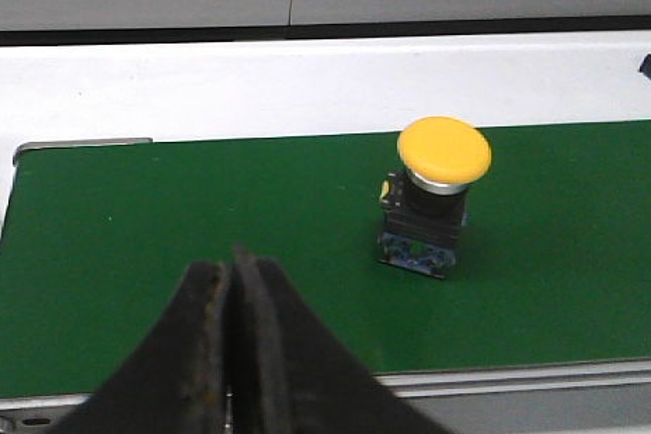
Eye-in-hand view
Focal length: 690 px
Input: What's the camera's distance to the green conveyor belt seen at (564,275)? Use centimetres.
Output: ~33.4 centimetres
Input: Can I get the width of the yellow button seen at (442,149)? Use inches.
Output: ~1.5 inches
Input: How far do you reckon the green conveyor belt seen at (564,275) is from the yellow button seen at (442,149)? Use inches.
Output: ~3.8 inches
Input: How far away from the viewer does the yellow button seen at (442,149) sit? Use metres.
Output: ~0.302 metres
